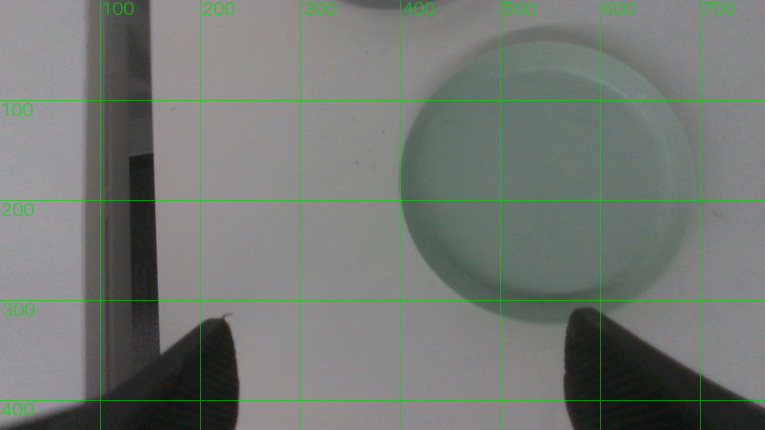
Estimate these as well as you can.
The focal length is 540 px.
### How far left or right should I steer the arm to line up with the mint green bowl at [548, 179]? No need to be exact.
Right 110 millimeters.

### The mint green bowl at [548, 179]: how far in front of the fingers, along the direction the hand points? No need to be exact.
Roughly 254 millimeters.

